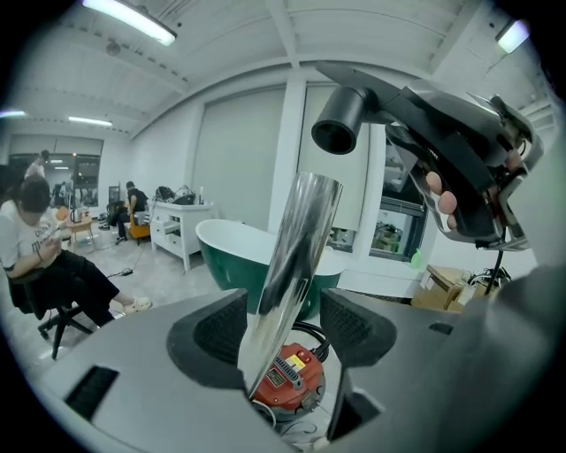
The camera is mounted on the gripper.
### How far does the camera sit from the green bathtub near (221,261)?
81.7 cm

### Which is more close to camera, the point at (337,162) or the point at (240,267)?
The point at (240,267)

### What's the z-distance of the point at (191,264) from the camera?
148.3 cm

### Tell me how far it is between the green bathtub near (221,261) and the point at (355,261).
121.6 cm

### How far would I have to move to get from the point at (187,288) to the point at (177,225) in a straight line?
69.1 cm

